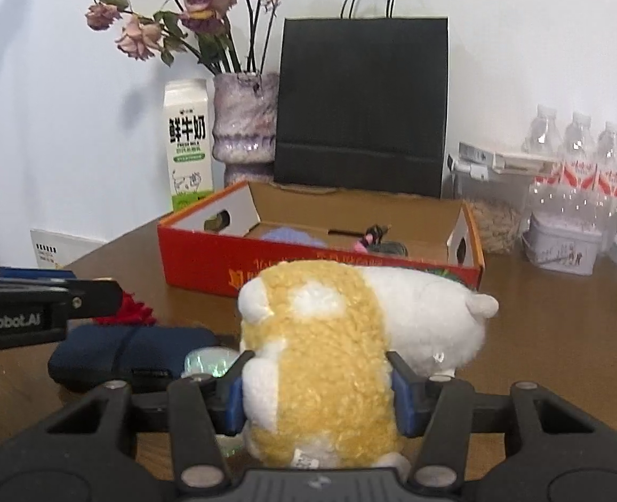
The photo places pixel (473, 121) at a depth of 580 mm.
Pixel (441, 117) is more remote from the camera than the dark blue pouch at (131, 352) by 217 mm.
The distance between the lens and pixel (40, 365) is 283 mm.
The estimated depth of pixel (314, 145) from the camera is 578 mm.
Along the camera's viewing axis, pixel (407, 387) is 100 mm out.
